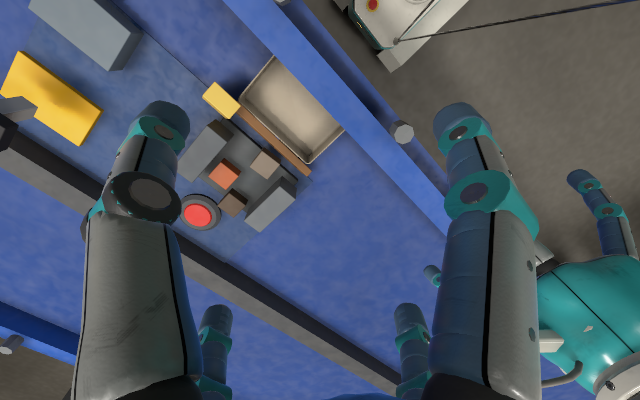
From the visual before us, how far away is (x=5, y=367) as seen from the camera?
241.0cm

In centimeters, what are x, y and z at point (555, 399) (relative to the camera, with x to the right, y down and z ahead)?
(108.8, 92.2, 125.3)

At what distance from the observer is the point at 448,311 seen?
48 millimetres

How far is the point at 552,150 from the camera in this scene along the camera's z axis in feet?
5.15

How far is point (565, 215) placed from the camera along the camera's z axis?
1.79 meters

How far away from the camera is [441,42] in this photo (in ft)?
4.24

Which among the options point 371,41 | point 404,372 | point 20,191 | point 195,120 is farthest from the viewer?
point 371,41

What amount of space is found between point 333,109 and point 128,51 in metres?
0.41

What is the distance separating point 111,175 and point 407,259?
0.84 meters

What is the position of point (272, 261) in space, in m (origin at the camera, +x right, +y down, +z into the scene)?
(-0.142, 0.184, 0.810)

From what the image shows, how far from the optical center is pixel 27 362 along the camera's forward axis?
2.38 m

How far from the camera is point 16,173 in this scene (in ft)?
1.94

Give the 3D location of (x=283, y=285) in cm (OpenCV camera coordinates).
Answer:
(-11.5, 27.0, 85.8)

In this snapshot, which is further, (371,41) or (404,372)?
(371,41)

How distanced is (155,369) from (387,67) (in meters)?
1.41

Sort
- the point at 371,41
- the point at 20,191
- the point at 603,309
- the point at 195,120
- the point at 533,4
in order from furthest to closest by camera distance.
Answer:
the point at 533,4, the point at 371,41, the point at 20,191, the point at 195,120, the point at 603,309

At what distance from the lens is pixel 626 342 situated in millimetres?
133

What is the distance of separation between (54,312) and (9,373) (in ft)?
9.08

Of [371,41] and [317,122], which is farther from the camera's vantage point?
[371,41]

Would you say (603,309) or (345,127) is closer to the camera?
(603,309)

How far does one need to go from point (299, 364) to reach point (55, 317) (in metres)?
0.85

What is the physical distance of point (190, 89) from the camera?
57.1cm

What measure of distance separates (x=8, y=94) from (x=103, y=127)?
0.564 feet
